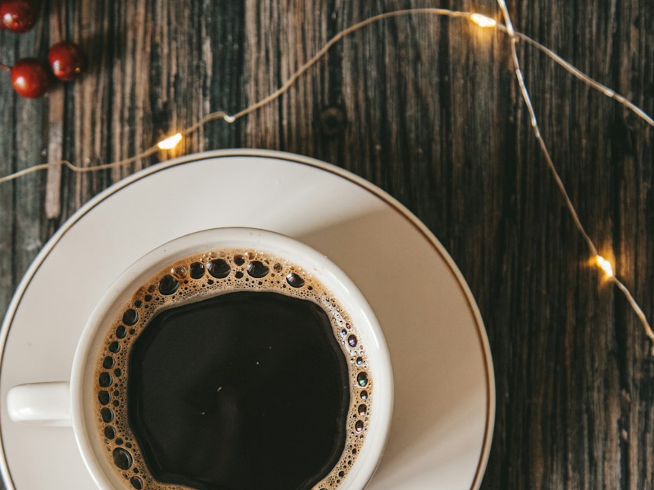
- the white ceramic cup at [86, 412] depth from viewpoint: 12.3 inches
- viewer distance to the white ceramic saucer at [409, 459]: 13.3 inches
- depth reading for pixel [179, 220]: 13.3 inches
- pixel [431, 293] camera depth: 13.2 inches
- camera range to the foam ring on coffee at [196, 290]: 13.0 inches
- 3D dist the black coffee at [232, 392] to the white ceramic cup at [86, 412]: 1.7 inches
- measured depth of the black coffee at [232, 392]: 13.0 inches
